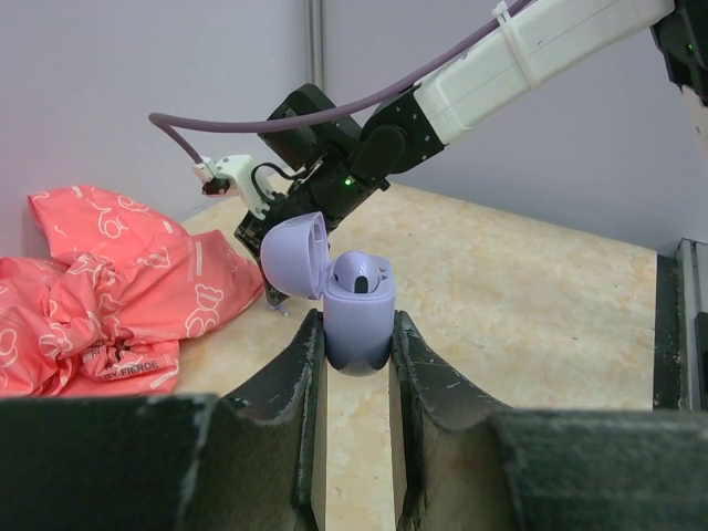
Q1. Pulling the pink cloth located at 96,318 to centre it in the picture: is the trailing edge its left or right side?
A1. Left.

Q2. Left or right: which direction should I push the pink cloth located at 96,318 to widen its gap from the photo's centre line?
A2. Left.

